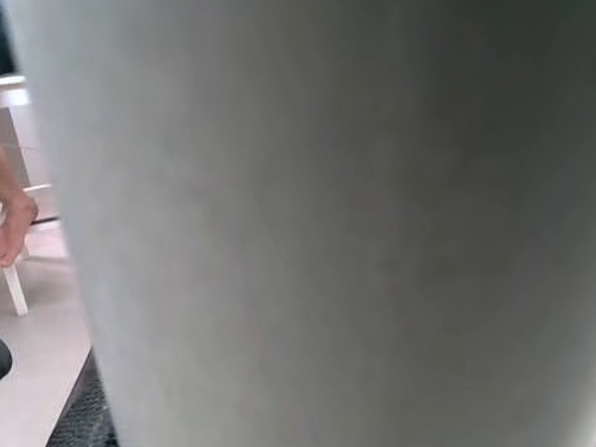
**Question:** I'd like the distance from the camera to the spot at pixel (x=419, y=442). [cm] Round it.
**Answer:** 5 centimeters.

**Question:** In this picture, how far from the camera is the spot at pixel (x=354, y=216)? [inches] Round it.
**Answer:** 2 inches.

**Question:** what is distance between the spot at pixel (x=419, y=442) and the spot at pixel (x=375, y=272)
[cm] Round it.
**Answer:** 2 centimeters.

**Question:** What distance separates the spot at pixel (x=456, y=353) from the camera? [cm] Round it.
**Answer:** 5 centimeters.

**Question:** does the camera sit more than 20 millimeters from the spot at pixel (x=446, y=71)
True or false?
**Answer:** True.

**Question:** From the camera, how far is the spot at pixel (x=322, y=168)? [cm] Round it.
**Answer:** 4 centimeters.

